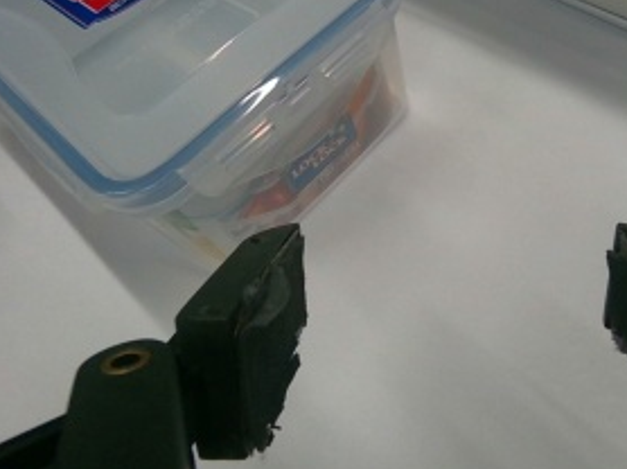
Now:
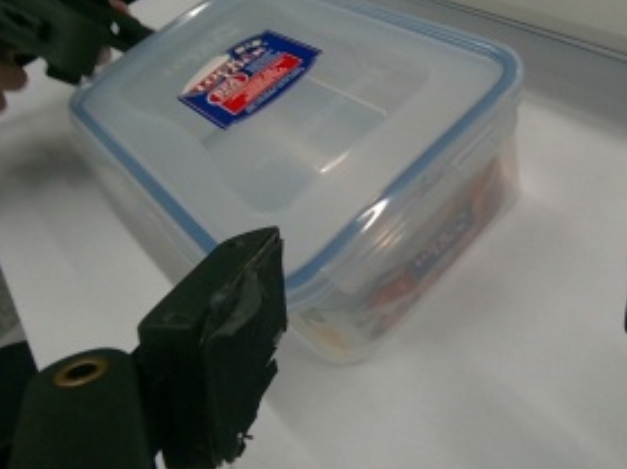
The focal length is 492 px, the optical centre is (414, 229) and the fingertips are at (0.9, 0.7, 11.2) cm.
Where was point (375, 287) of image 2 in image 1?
[247, 195]
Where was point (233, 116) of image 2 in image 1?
[95, 14]
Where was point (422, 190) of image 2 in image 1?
[287, 94]
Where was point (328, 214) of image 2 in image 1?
[189, 117]
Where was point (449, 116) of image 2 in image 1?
[320, 20]
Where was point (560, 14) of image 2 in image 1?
out of view
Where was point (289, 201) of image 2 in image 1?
[152, 104]
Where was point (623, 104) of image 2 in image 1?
[516, 27]
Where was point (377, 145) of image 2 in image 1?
[247, 47]
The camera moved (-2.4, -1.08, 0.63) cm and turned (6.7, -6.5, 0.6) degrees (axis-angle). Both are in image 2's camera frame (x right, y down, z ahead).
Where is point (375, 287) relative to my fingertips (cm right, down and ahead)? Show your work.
Match in image 1: (247, 195)
Lens distortion: small
Without the rotation = (247, 195) rotated by (-6.7, 6.5, -0.6) degrees = (307, 254)
Parallax in x = 307 − 375 = -68 px
Pixels from centre = 307 − 414 = -107 px
Depth = (focal length × move right − pixels from centre × move ahead) ÷ parallax = (492 × (-2.4) − (-107) × 0.63) ÷ (-68) = (-1180.8 − (-67.41)) ÷ (-68) = -1113.39 ÷ (-68) = 16.4 cm
Right of the camera = (x − centre x) × depth ÷ focal length = (375 − 414) × 16.4 ÷ 492 = -1.3 cm
Down from the camera = (y − centre y) × depth ÷ focal length = (287 − 229) × 16.4 ÷ 492 = 1.9 cm
Offset = (right, down, depth) − fingertips = (-1.3, 1.9, 16.4) − (0.9, 0.7, 11.2) = (-2.2, 1.2, 5.2) cm
Would closing now pinch that exact spot? no
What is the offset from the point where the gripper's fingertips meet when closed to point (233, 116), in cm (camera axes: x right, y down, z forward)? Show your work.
Match in image 1: (95, 14)
Lens distortion: small
Without the rotation = (95, 14) rotated by (-6.7, 6.5, -0.6) degrees = (178, 93)
Parallax in x = 178 − 233 = -55 px
Pixels from centre = 178 − 414 = -236 px
Depth = (focal length × move right − pixels from centre × move ahead) ÷ parallax = (492 × (-2.4) − (-236) × 0.63) ÷ (-55) = (-1180.8 − (-148.68)) ÷ (-55) = -1032.12 ÷ (-55) = 18.8 cm
Right of the camera = (x − centre x) × depth ÷ focal length = (233 − 414) × 18.8 ÷ 492 = -6.9 cm
Down from the camera = (y − centre y) × depth ÷ focal length = (116 − 229) × 18.8 ÷ 492 = -4.3 cm
Offset = (right, down, depth) − fingertips = (-6.9, -4.3, 18.8) − (0.9, 0.7, 11.2) = (-7.8, -5.0, 7.6) cm
Would closing now pinch that exact spot? no
